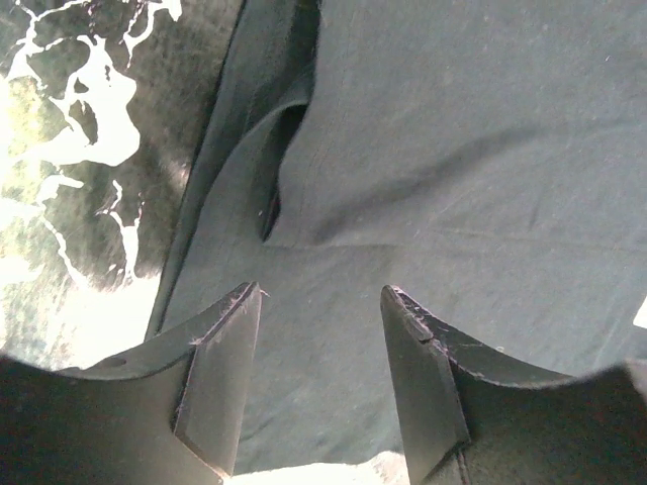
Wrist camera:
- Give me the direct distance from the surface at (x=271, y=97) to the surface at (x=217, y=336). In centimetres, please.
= 10.3
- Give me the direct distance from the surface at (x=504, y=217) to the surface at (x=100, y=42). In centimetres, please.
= 20.7
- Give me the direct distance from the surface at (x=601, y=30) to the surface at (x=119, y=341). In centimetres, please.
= 29.6
